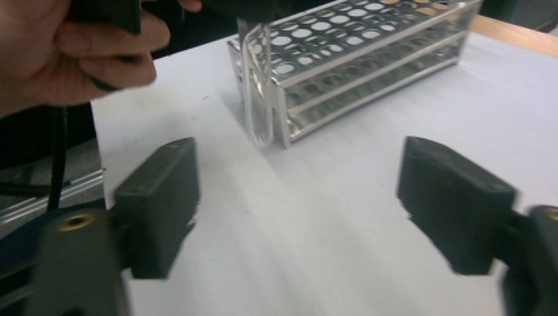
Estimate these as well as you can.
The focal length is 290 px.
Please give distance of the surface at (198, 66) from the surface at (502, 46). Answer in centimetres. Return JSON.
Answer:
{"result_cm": 40.0}
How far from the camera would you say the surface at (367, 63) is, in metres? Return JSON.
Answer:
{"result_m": 0.280}
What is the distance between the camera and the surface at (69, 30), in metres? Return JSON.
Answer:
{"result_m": 0.179}
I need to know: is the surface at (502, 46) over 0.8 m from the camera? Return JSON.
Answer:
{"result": false}
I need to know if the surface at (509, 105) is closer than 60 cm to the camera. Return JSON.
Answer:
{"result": true}
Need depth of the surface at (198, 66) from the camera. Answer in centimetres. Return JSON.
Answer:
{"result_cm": 41.2}
